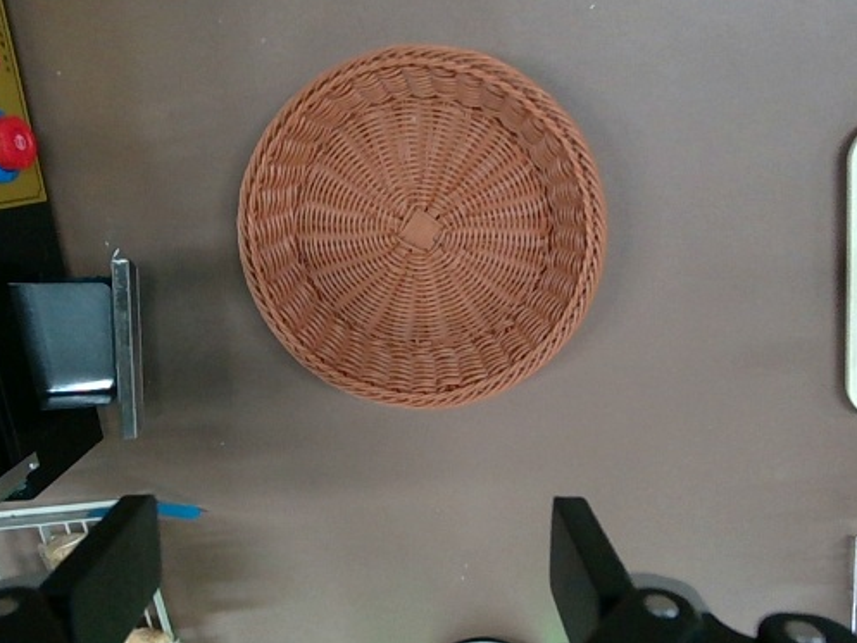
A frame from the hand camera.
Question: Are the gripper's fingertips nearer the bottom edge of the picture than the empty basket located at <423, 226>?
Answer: yes

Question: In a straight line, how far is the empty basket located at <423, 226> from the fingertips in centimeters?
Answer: 42.2 cm

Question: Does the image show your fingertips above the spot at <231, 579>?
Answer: yes

